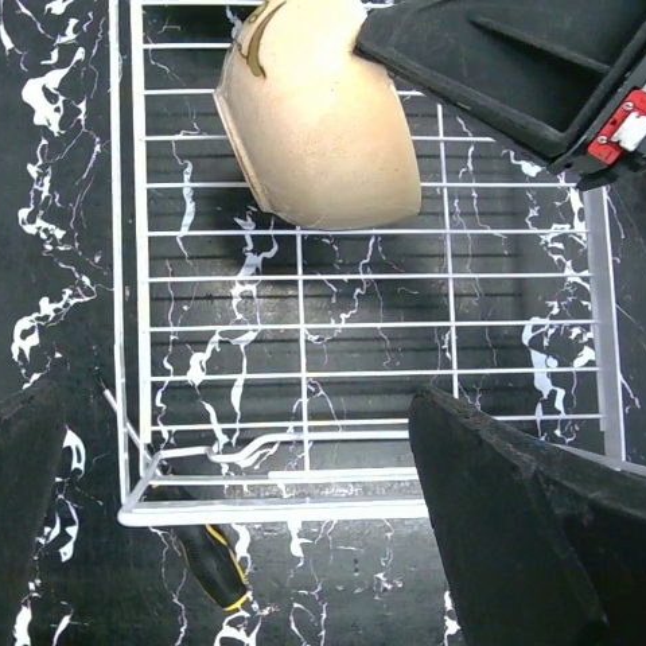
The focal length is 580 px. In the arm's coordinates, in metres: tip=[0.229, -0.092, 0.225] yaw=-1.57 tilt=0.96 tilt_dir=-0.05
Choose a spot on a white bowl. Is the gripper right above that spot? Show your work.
White bowl: at (307, 104)
Where the gripper would land: (216, 386)
Gap right in the image ≈ 0.030 m
Gap up in the image ≈ 0.105 m
Image right, in the arm's axes = (cos(yaw), sin(yaw)) = (cos(-1.57), sin(-1.57)) = (0.001, -1.000)
Image up, in the arm's axes = (-sin(yaw), cos(yaw)) = (1.000, 0.001)
Move = gap right · image right + gap up · image up = 0.030 · (0.001, -1.000) + 0.105 · (1.000, 0.001) = (0.105, -0.030) m
Goal = tip + move = (0.229, -0.092) + (0.105, -0.030) = (0.334, -0.122) m
Length of the move = √(0.105² + (-0.030)²) = 0.109 m
Lined up (within 0.02 m)? 0.109 ≥ 0.02, so no
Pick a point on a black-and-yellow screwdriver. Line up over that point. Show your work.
Black-and-yellow screwdriver: at (205, 544)
Where the gripper would land: (216, 386)
Gap right in the image ≈ -0.006 m
Gap up in the image ≈ -0.090 m
Image right, in the arm's axes = (cos(yaw), sin(yaw)) = (cos(-1.57), sin(-1.57)) = (0.001, -1.000)
Image up, in the arm's axes = (-sin(yaw), cos(yaw)) = (1.000, 0.001)
Move = gap right · image right + gap up · image up = -0.006 · (0.001, -1.000) + (-0.090) · (1.000, 0.001) = (-0.090, 0.006) m
Goal = tip + move = (0.229, -0.092) + (-0.090, 0.006) = (0.139, -0.086) m
Length of the move = √((-0.090)² + 0.006²) = 0.090 m
Lined up before moving (within 0.02 m)? 0.090 ≥ 0.02, so no
